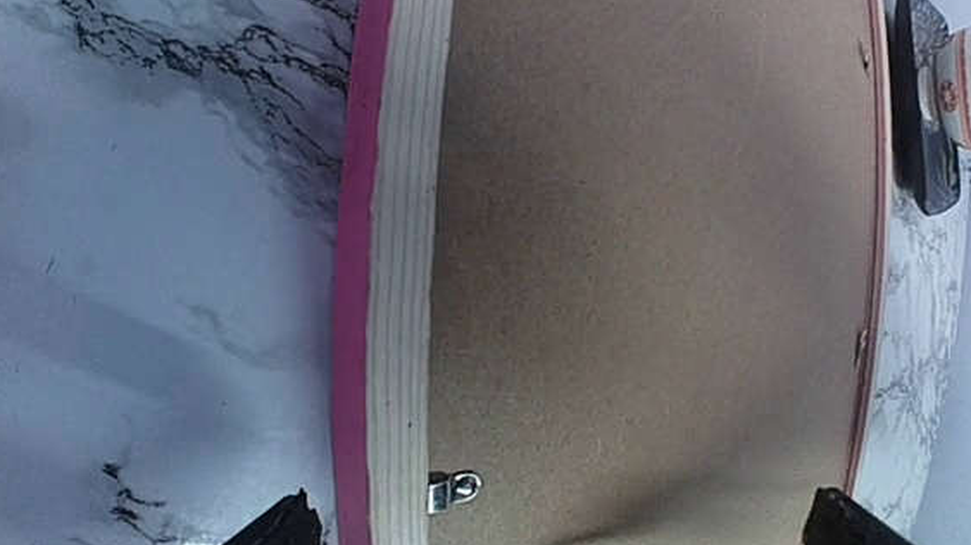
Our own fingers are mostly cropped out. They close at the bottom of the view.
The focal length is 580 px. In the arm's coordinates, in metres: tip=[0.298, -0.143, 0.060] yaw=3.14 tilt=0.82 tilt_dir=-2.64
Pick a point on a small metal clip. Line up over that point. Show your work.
Small metal clip: pixel (451, 488)
Where the gripper would land: (433, 457)
Error right in the image ≈ 0.004 m
Error up in the image ≈ -0.009 m
Image right, in the arm's axes = (cos(yaw), sin(yaw)) = (cos(3.14), sin(3.14)) = (-1.000, 0.002)
Image up, in the arm's axes = (-sin(yaw), cos(yaw)) = (-0.002, -1.000)
Move = error right × image right + error up × image up = 0.004 × (-1.000, 0.002) + (-0.009) × (-0.002, -1.000) = (-0.004, 0.009) m
Goal = tip + move = (0.298, -0.143) + (-0.004, 0.009) = (0.294, -0.134) m
Length of the move = √((-0.004)² + 0.009²) = 0.010 m
Lined up already (within 0.02 m)? 0.010 < 0.02, so yes
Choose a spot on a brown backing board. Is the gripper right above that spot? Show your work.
Brown backing board: pixel (657, 202)
Where the gripper would land: (433, 457)
Error right in the image ≈ 0.082 m
Error up in the image ≈ 0.056 m
Image right, in the arm's axes = (cos(yaw), sin(yaw)) = (cos(3.14), sin(3.14)) = (-1.000, 0.002)
Image up, in the arm's axes = (-sin(yaw), cos(yaw)) = (-0.002, -1.000)
Move = error right × image right + error up × image up = 0.082 × (-1.000, 0.002) + 0.056 × (-0.002, -1.000) = (-0.082, -0.056) m
Goal = tip + move = (0.298, -0.143) + (-0.082, -0.056) = (0.216, -0.199) m
Length of the move = √((-0.082)² + (-0.056)²) = 0.099 m
Lined up (within 0.02 m)? 0.099 ≥ 0.02, so no
